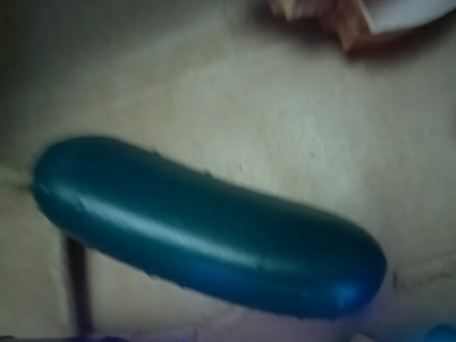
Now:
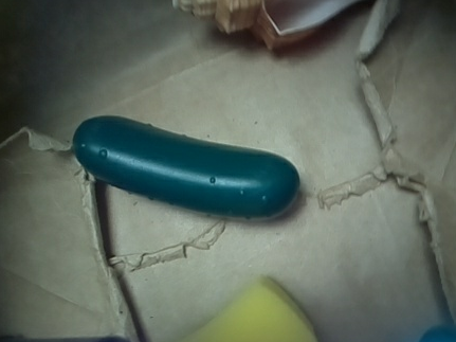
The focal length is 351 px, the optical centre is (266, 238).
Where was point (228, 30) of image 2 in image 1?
[289, 14]
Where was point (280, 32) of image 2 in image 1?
[374, 28]
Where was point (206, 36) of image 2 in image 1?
[246, 16]
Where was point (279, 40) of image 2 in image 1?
[366, 39]
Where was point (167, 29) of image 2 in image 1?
out of view
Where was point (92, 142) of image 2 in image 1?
[62, 185]
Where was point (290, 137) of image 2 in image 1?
[361, 181]
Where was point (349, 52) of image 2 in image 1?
[454, 63]
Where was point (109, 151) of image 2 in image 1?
[89, 203]
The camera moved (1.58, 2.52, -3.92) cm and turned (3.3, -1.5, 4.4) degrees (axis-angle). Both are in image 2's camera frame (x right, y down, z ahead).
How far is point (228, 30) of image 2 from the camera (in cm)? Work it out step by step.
Match in image 1: (289, 14)
Lens distortion: too large to triangulate
Depth ≈ 11.1 cm
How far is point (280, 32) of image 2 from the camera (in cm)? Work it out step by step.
Match in image 1: (374, 28)
Lens distortion: too large to triangulate
Depth ≈ 11.1 cm
